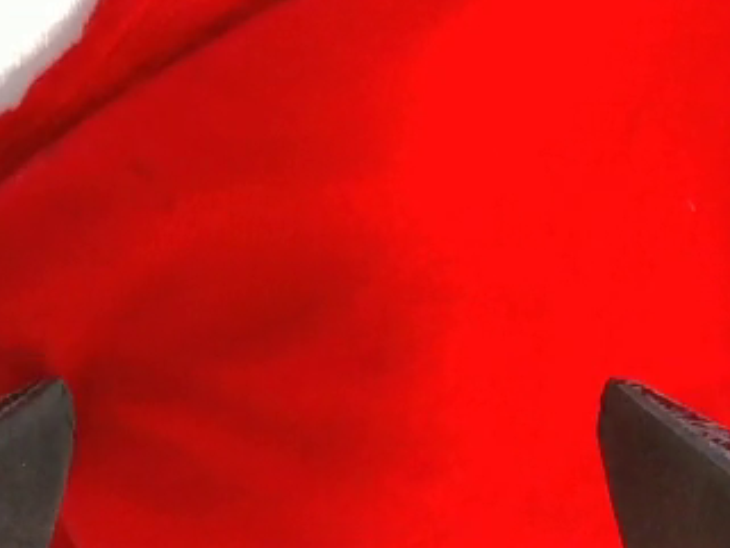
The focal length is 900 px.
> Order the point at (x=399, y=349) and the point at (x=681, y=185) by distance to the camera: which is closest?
the point at (x=399, y=349)
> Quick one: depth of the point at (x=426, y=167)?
7.0 inches
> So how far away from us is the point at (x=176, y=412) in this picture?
6.6 inches
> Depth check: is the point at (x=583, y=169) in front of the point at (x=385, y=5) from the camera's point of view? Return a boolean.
false
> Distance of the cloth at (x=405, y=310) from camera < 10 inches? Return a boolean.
true
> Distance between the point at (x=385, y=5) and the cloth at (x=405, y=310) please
2.3 inches
